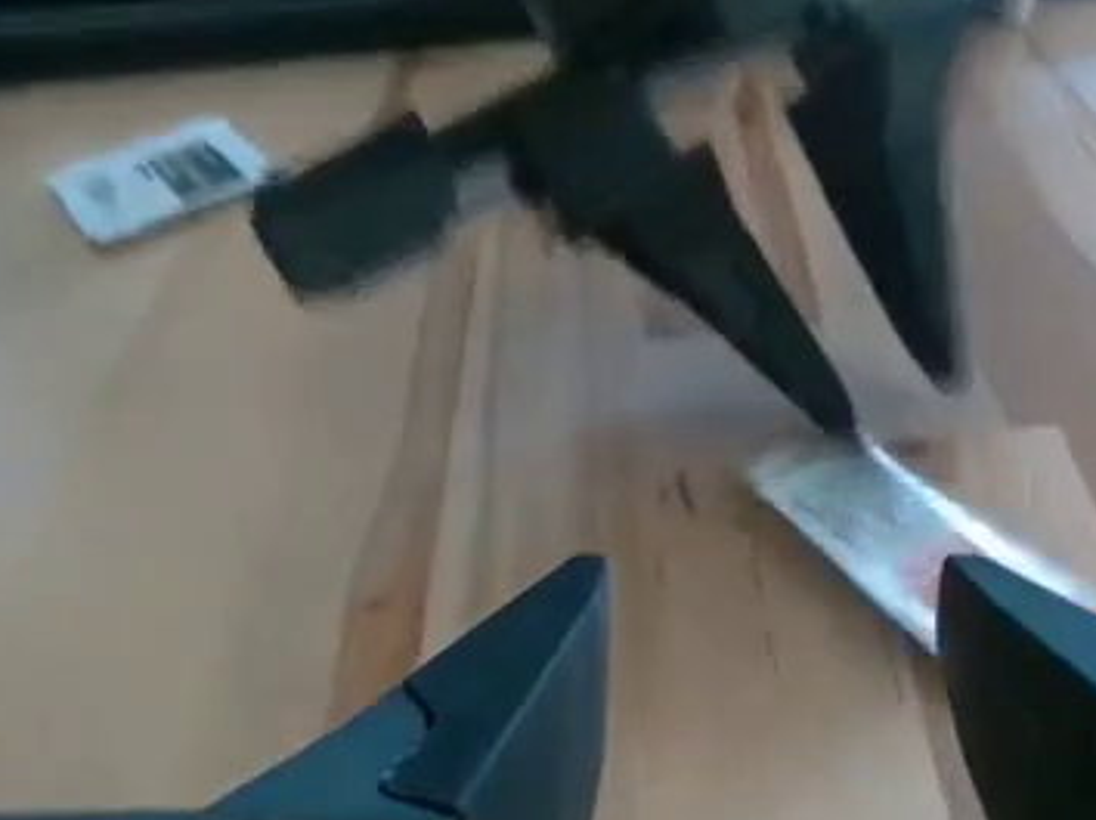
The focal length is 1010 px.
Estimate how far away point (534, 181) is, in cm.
17.8
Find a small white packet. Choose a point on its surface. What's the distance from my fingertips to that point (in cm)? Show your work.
Where the fingertips would meet: pixel (795, 592), depth ≈ 10.9 cm
Small white packet: pixel (184, 171), depth ≈ 31.0 cm
Forward = object depth - fingertip depth = 31.0 - 10.9 = 20.1 cm
Right of the fingertips ≈ -17.0 cm
Down from the fingertips ≈ -9.6 cm
Straight-line distance = √(forward² + right² + down²) = √(20.1² + (-17.0)² + (-9.6)²) = 28.0 cm
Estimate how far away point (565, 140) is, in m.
0.18
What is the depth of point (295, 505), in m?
0.21
